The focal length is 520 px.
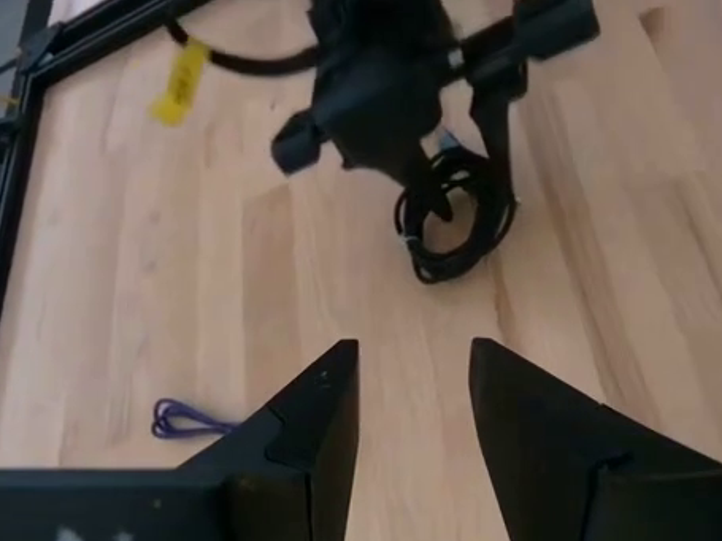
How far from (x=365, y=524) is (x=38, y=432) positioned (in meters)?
0.319

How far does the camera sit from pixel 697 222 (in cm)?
29.1

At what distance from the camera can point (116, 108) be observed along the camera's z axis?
1.911 feet

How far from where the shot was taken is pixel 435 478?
0.983ft

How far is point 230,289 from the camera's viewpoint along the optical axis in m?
0.417

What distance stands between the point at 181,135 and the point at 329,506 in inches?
19.97

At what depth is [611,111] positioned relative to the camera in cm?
33.7

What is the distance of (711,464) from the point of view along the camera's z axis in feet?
0.195

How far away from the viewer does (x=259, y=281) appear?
0.408 meters

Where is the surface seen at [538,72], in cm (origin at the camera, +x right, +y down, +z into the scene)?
(12.9, -14.4, 37.2)

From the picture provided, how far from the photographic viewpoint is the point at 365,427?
0.328 m

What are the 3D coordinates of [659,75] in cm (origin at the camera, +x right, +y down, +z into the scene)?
(19.5, -12.8, 33.3)

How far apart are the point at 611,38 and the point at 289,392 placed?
1.249ft

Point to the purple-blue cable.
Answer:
(188, 419)

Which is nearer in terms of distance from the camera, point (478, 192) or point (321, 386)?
point (321, 386)

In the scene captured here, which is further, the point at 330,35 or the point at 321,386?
the point at 330,35

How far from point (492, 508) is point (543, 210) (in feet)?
0.606

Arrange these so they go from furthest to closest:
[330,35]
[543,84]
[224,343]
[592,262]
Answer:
[224,343] → [543,84] → [592,262] → [330,35]
